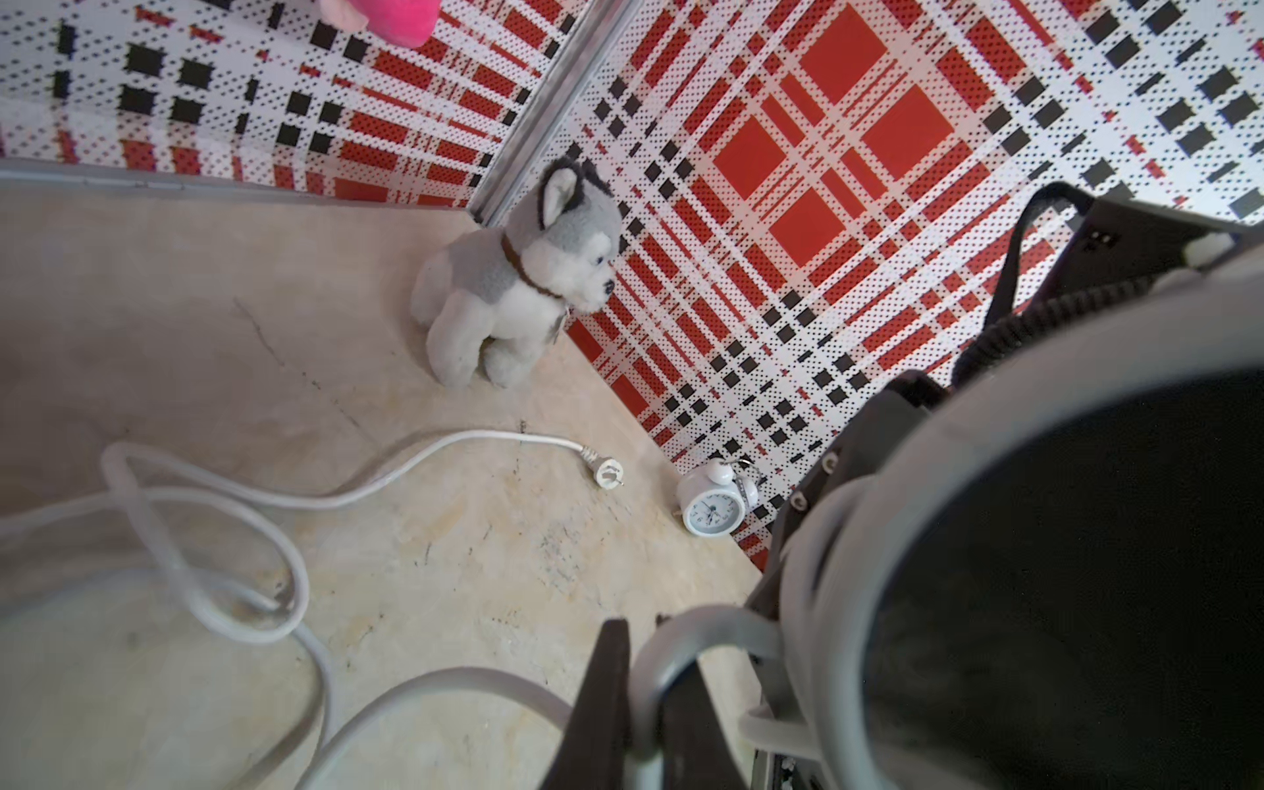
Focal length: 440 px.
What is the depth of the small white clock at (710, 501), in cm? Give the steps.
Physical size ~ 9.8 cm
Opposite edges: (688, 529), (736, 470)
Size in pixels = sqrt((736 - 688)**2 + (529 - 470)**2) = 76 px
Distance from the camera = focal length * physical size / size in pixels = 440 * 9.8 / 76 = 56.7 cm
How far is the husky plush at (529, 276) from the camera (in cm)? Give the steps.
Physical size ~ 22.9 cm
Opposite edges: (428, 355), (617, 209)
Size in pixels = sqrt((617 - 428)**2 + (355 - 209)**2) = 239 px
Distance from the camera = focal length * physical size / size in pixels = 440 * 22.9 / 239 = 42.2 cm
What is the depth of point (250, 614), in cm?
25.3
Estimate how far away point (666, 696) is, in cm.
7.3
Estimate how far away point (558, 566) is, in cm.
42.0
